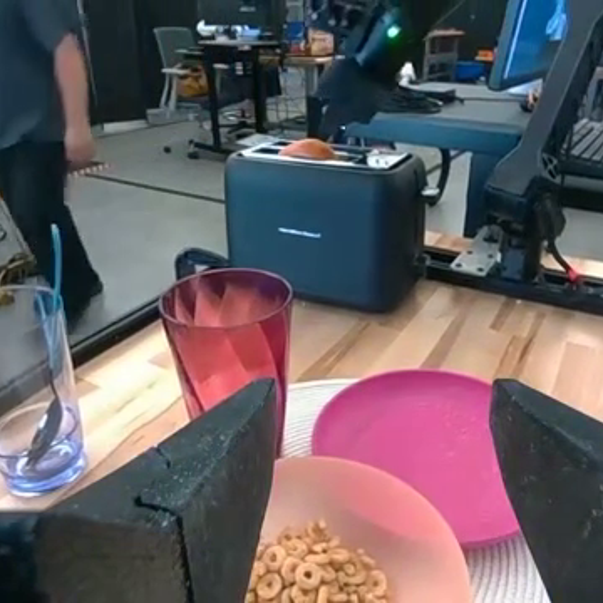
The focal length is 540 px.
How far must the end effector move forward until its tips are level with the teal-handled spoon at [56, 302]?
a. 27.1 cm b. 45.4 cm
a
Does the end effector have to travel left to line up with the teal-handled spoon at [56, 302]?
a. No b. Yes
b
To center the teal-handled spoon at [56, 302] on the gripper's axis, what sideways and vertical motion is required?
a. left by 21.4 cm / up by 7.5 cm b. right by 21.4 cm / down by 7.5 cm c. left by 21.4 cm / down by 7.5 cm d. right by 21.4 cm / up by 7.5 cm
c
